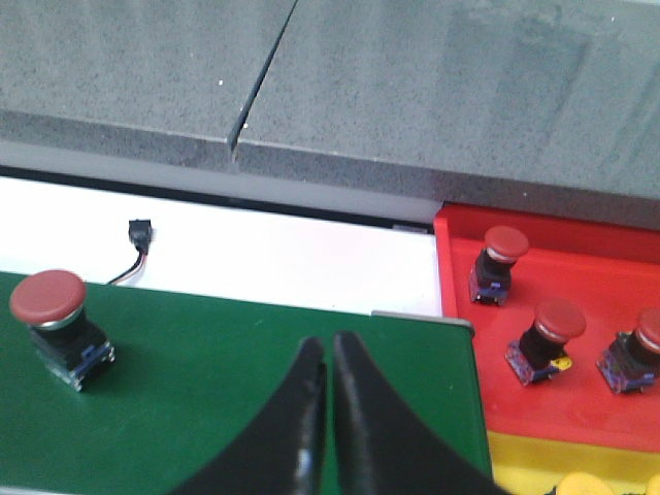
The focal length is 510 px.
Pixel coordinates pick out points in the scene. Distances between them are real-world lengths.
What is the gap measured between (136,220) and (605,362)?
1.483 feet

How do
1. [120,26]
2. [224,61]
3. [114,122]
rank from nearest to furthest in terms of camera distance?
[114,122] < [224,61] < [120,26]

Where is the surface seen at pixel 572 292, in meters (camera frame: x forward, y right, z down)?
(0.509, 0.245, 0.056)

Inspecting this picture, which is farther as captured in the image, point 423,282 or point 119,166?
point 119,166

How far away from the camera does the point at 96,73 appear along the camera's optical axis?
552mm

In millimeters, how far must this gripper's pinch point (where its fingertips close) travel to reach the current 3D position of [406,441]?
46

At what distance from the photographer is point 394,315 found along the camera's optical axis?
0.386 meters

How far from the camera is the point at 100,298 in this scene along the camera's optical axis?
0.372 meters

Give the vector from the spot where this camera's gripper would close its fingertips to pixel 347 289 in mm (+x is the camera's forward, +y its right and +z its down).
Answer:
(374, 17, 20)

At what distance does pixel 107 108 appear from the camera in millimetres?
506

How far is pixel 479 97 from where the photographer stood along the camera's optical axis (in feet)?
1.961

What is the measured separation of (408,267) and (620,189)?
212 millimetres

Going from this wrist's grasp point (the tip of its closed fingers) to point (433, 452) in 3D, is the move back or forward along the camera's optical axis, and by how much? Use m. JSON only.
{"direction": "back", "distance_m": 0.047}

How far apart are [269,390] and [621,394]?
0.300 m

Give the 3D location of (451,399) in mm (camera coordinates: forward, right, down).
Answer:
(341, 83, 109)

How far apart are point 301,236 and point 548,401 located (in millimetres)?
274

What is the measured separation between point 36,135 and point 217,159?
179mm

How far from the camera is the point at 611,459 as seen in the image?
369mm

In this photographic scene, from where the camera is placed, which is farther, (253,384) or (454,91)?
(454,91)

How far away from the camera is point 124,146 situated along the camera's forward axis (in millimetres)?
504

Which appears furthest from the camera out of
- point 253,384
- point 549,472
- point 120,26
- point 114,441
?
point 120,26

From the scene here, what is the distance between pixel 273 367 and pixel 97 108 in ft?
1.074

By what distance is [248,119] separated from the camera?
1.701 ft

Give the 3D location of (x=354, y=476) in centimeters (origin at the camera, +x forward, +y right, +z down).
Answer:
(7.0, 0.4, 3.3)

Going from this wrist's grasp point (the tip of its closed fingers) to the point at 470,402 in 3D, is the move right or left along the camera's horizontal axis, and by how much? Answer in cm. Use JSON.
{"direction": "right", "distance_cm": 9.3}

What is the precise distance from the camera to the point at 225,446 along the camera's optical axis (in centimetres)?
30.6

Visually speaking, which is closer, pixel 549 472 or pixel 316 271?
pixel 549 472
